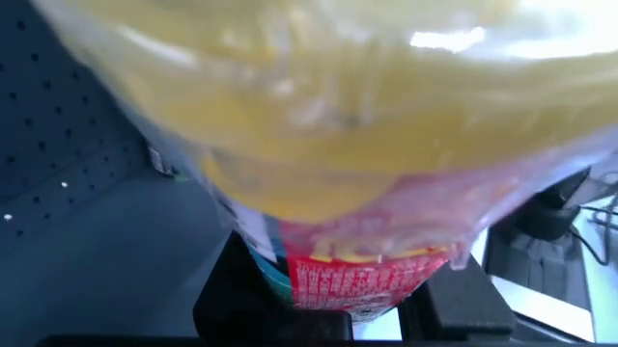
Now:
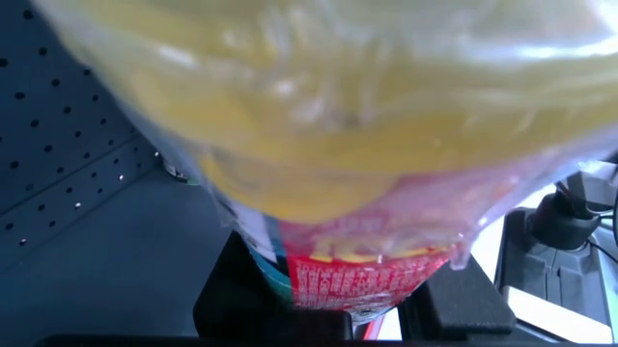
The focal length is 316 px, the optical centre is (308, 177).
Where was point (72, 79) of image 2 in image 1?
[63, 81]
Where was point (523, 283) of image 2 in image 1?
[507, 273]
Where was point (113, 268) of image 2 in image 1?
[102, 256]
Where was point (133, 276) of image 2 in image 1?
[121, 263]
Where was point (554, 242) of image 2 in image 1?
[537, 233]
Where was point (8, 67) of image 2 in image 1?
[3, 70]
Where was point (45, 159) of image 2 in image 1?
[39, 155]
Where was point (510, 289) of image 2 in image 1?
[494, 278]
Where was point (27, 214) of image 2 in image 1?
[22, 206]
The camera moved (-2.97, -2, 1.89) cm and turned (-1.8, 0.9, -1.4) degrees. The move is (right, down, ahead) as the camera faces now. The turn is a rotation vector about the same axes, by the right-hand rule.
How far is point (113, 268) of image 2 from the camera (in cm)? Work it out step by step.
Match in image 1: (102, 256)
Lens distortion: small
Without the rotation = (102, 256) rotated by (1.8, -0.9, 1.4) degrees = (95, 241)
Shift in y = 241 - 268 = -27 px
Pixels from centre = 241 - 177 = 64 px
Depth = (focal length × move down - pixels from centre × move ahead) / shift = (316 × (-2) - 64 × 1.89) / (-27) = (-632 - 120.96) / (-27) = -752.96 / (-27) = 27.9 cm
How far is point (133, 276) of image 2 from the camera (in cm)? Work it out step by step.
Match in image 1: (121, 263)
Lens distortion: small
Without the rotation = (121, 263) rotated by (1.8, -0.9, 1.4) degrees = (114, 249)
Shift in y = 249 - 276 = -27 px
Pixels from centre = 249 - 177 = 72 px
Depth = (focal length × move down - pixels from centre × move ahead) / shift = (316 × (-2) - 72 × 1.89) / (-27) = (-632 - 136.08) / (-27) = -768.08 / (-27) = 28.4 cm
